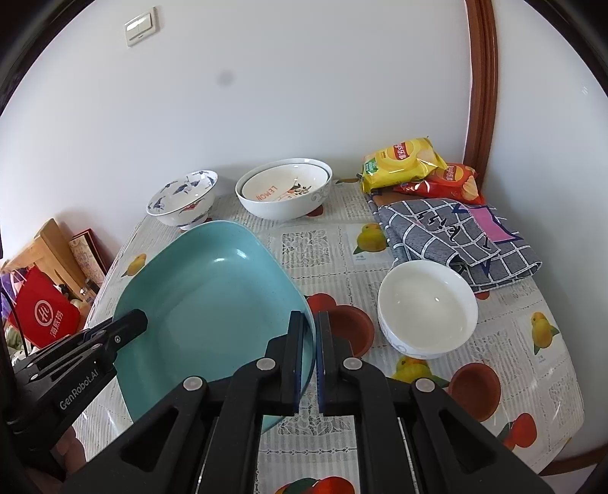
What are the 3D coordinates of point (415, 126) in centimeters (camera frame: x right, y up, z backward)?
(27.0, 33.7, -48.3)

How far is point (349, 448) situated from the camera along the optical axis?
0.596ft

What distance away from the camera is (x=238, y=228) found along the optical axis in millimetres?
157

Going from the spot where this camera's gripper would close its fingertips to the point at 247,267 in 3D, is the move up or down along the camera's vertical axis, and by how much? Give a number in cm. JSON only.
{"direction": "up", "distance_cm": 3.1}

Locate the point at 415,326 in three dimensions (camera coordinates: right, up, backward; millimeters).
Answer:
(132, -84, -261)

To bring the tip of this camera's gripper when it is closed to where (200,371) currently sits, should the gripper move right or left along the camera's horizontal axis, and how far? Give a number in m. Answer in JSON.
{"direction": "left", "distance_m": 0.072}

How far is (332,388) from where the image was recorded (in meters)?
0.067

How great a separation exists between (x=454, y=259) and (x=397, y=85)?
0.436 meters

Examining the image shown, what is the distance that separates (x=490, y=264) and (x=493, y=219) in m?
0.104

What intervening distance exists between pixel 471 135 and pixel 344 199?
1.422 feet

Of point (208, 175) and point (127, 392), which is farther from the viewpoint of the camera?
point (208, 175)

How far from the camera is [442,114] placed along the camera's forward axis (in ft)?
1.483

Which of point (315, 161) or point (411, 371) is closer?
point (411, 371)

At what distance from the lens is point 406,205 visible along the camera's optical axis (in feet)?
1.243

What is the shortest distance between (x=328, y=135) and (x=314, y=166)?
0.096 meters

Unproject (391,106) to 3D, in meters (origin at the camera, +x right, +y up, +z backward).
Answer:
(0.197, 0.365, -0.449)

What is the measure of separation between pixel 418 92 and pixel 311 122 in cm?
28.3

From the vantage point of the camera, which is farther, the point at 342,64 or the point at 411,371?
the point at 342,64

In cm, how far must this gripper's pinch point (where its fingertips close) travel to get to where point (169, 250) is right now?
11.5

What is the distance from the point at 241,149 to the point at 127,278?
15.66 inches

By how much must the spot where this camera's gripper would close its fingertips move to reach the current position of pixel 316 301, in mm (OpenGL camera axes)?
(9, -22, -191)

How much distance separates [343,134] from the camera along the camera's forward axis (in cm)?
49.9

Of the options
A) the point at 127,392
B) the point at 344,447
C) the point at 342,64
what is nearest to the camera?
the point at 127,392

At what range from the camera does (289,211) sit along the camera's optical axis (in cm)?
40.7

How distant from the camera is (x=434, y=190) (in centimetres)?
42.1

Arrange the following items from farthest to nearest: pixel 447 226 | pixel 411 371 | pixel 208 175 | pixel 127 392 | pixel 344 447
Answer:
1. pixel 208 175
2. pixel 447 226
3. pixel 411 371
4. pixel 344 447
5. pixel 127 392

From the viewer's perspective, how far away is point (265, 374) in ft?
0.227
